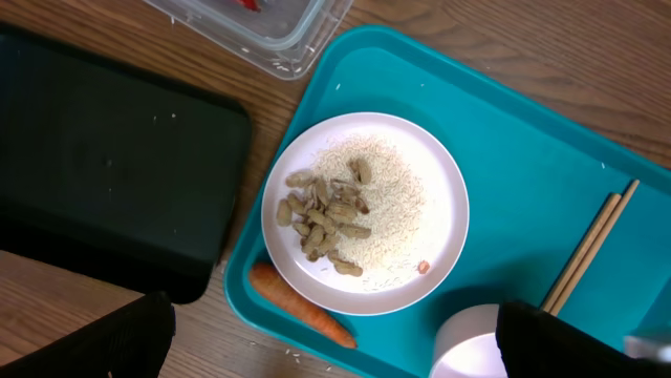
(1) Would a leftward sideways sweep of the gripper, in the camera's view, be the direction that could clip the carrot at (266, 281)?
Solution: yes
(2) Poking the teal tray at (543, 169) so it moves away from the image's vertical centre line: left or right side?
Solution: left
